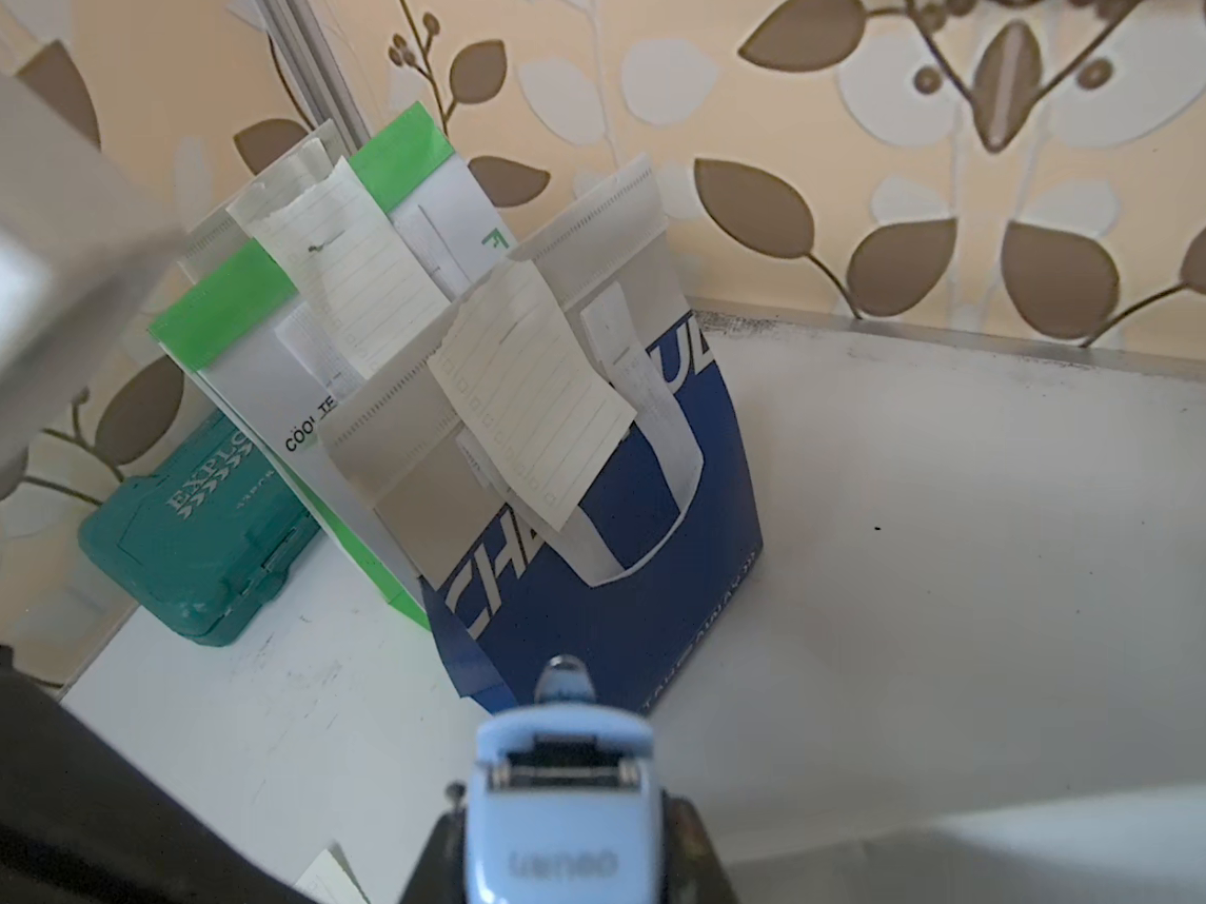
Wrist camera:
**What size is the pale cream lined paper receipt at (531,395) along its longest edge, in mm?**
101 millimeters

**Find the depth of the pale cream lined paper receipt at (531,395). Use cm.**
31.9 centimeters

